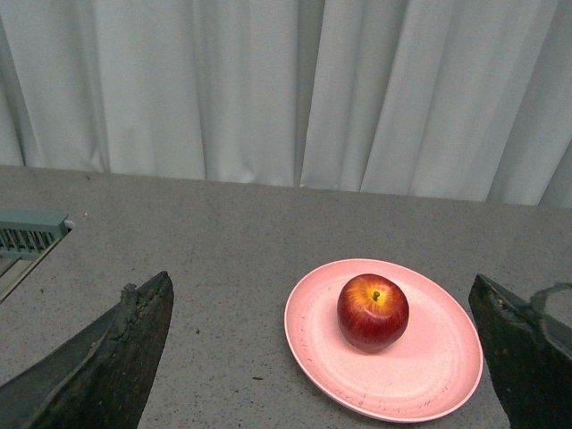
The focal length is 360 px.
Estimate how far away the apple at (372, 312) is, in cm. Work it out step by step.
Real size ≈ 8.2 cm
Edge pixels: (351, 278), (392, 344)
Size in pixels = √((392 − 351)² + (344 − 278)²) = 78 px
Distance from the camera = focal length × real size / size in pixels = 360 × 8.2 / 78 = 37.8 cm
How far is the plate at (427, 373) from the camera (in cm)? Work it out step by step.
Real size ≈ 22.3 cm
Edge pixels: (290, 294), (476, 387)
Size in pixels = √((476 − 290)² + (387 − 294)²) = 208 px
Distance from the camera = focal length × real size / size in pixels = 360 × 22.3 / 208 = 38.6 cm
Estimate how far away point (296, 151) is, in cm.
73.3
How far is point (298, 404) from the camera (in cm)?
35.8
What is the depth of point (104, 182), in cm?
74.0
